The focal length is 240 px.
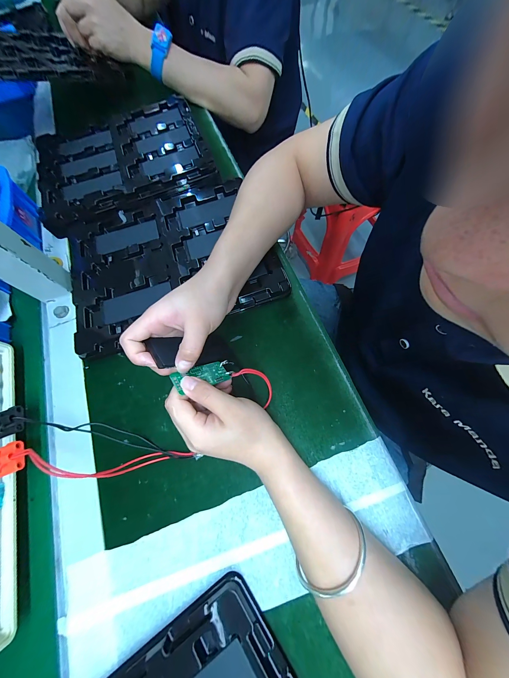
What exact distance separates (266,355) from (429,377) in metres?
0.164

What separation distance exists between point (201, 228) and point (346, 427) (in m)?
0.329

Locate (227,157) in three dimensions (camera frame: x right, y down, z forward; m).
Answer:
(-0.047, -0.316, 0.408)

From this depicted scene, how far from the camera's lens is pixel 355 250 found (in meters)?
1.192

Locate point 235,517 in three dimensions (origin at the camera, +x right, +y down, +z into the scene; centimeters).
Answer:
(-1.9, 17.8, 23.5)

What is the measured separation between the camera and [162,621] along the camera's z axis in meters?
0.212

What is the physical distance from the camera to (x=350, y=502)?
0.756 ft

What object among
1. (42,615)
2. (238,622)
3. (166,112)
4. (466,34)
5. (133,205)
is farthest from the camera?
(166,112)

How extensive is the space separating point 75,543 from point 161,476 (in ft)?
0.327

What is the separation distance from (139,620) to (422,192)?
1.514 feet

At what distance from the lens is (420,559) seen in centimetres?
21.1

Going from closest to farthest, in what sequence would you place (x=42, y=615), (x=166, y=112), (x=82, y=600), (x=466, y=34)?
(x=466, y=34) < (x=82, y=600) < (x=42, y=615) < (x=166, y=112)

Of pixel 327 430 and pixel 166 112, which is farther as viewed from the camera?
pixel 166 112

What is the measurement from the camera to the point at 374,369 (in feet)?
1.018

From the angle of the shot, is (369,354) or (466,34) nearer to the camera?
(466,34)

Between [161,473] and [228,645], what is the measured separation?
0.145 metres

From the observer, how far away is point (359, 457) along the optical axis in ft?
0.796

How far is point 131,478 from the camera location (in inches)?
9.92

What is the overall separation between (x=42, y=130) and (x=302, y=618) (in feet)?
3.103

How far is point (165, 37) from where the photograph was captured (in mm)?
402

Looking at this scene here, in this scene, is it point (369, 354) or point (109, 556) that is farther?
point (369, 354)

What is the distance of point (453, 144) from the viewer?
7.37 inches

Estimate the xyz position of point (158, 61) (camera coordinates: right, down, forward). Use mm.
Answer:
(-171, -498, 422)
